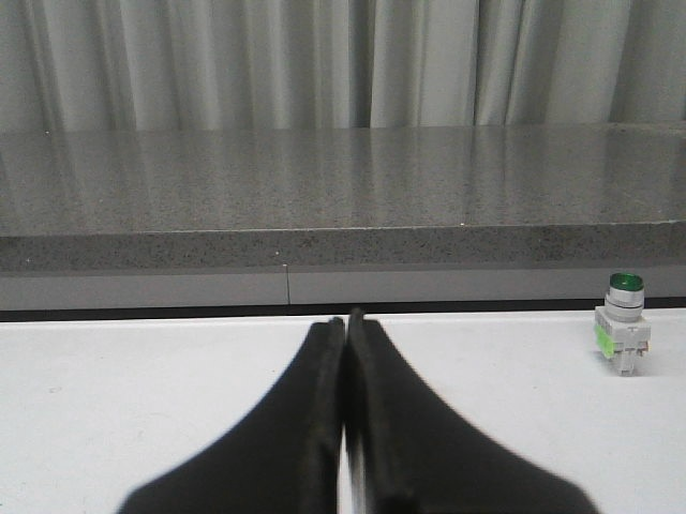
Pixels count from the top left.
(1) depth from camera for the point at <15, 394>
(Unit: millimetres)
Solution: 431 millimetres.
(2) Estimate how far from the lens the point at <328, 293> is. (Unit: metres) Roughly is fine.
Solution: 0.55 metres.
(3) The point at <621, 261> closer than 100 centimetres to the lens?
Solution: Yes.
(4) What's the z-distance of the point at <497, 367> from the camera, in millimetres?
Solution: 449 millimetres.
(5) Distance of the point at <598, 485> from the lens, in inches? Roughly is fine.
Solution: 13 inches.
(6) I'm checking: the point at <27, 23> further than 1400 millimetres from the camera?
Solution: No.
